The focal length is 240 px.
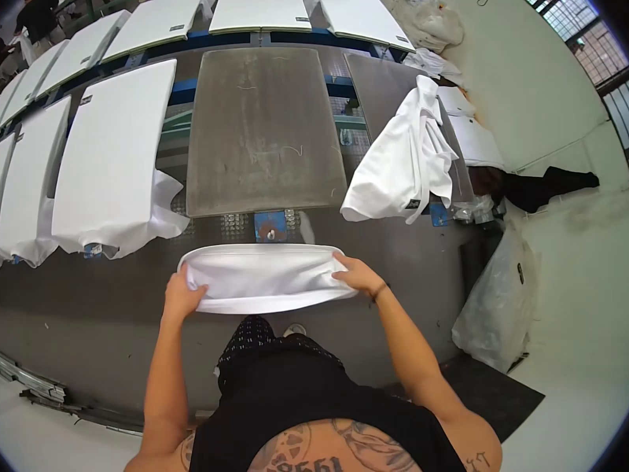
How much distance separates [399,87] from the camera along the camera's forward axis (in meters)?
0.723

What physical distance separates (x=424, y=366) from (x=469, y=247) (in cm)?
165.6

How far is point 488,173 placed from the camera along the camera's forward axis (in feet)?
5.318

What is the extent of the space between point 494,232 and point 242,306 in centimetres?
190.2

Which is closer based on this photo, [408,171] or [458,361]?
[408,171]

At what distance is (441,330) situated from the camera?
1564 mm

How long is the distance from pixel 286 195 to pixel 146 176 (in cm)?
37.0

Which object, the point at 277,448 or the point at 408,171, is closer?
the point at 277,448

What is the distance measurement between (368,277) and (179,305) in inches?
15.31

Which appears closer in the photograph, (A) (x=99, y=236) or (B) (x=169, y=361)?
(B) (x=169, y=361)

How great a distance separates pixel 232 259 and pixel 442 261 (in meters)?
1.614

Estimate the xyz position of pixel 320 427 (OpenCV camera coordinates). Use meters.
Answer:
(0.009, 0.189, 0.185)

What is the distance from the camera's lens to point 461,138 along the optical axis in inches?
64.99

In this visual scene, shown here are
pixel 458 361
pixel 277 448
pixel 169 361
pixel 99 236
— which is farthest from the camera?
pixel 458 361

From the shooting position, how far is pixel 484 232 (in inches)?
63.24

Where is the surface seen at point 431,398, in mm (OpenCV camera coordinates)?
(174, 236, 264)

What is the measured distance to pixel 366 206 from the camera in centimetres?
62.5

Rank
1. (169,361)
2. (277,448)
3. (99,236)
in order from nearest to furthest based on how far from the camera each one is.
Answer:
(277,448)
(169,361)
(99,236)

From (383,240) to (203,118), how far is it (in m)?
1.568

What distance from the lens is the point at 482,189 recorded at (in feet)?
5.527

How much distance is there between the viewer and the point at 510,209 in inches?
64.78

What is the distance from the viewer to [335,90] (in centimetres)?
120.4

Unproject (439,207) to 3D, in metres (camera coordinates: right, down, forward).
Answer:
(0.388, -0.087, 0.676)
